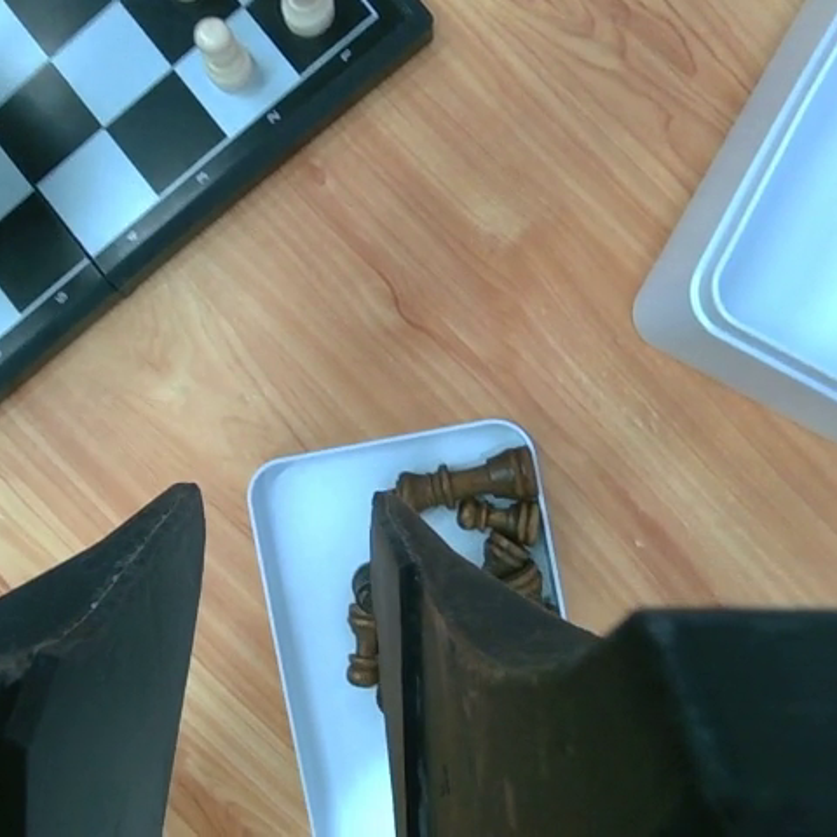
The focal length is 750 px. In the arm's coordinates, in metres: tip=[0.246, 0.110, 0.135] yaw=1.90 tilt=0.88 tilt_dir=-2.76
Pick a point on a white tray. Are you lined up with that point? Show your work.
White tray: at (313, 489)
Where the gripper would land if lowered vertically: (324, 463)
Error right in the picture ≈ -0.005 m
Error up in the picture ≈ -0.010 m
Picture right, in the arm's axes = (cos(yaw), sin(yaw)) = (cos(1.90), sin(1.90)) = (-0.323, 0.946)
Picture up, in the arm's axes = (-sin(yaw), cos(yaw)) = (-0.946, -0.323)
Move = error right × picture right + error up × picture up = -0.005 × (-0.323, 0.946) + (-0.010) × (-0.946, -0.323) = (0.011, -0.001) m
New position = tip + move = (0.246, 0.110) + (0.011, -0.001) = (0.257, 0.109) m
Distance to move = √(0.011² + (-0.001)²) = 0.011 m
Lined up (within 0.02 m)? 0.011 < 0.02, so yes
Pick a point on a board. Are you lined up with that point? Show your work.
Board: at (4, 143)
Where the gripper would land if lowered vertically: (324, 463)
Error right in the picture ≈ -0.112 m
Error up in the picture ≈ 0.115 m
Picture right, in the arm's axes = (cos(yaw), sin(yaw)) = (cos(1.90), sin(1.90)) = (-0.323, 0.946)
Picture up, in the arm's axes = (-sin(yaw), cos(yaw)) = (-0.946, -0.323)
Move = error right × picture right + error up × picture up = -0.112 × (-0.323, 0.946) + 0.115 × (-0.946, -0.323) = (-0.073, -0.143) m
New position = tip + move = (0.246, 0.110) + (-0.073, -0.143) = (0.173, -0.033) m
Distance to move = √((-0.073)² + (-0.143)²) = 0.161 m
Lined up (within 0.02 m)? 0.161 ≥ 0.02, so no
